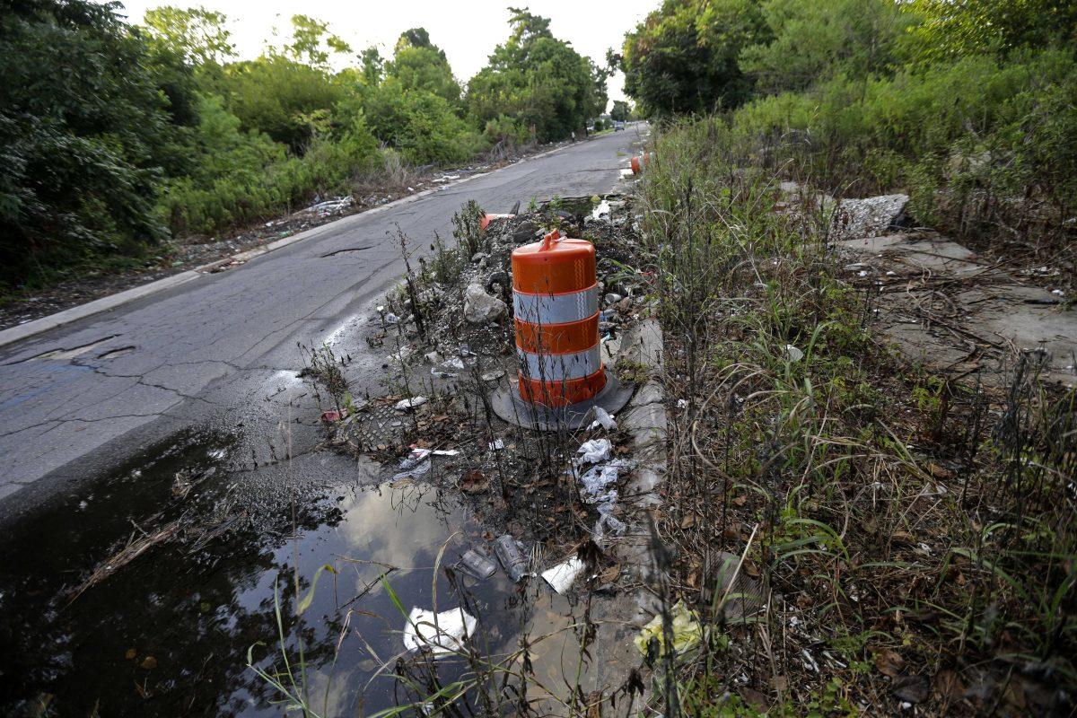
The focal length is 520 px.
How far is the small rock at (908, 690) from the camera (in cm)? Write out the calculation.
Opposite edges: (892, 688), (929, 688)
Real size ≈ 10.6 cm
Size in pixels = 929 − 892 = 37 px
Distance from the camera = focal length × real size ÷ size in pixels = 520 × 10.6 ÷ 37 = 149.0 cm
